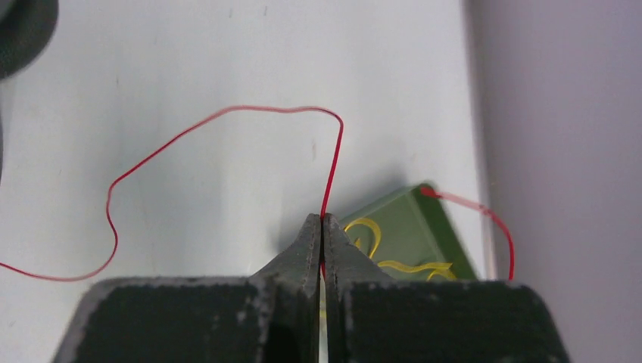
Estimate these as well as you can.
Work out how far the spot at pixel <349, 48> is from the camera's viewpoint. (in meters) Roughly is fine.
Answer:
0.46 meters
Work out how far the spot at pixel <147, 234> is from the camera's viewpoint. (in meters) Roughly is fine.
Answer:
0.36 meters
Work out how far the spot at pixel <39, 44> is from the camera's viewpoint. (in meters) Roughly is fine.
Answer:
0.35 meters
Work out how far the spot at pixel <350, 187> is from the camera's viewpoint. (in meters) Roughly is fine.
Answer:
0.43 meters
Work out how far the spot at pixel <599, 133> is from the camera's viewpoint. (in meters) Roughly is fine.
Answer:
0.37 meters
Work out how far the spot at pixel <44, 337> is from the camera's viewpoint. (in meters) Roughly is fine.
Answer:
0.33 meters
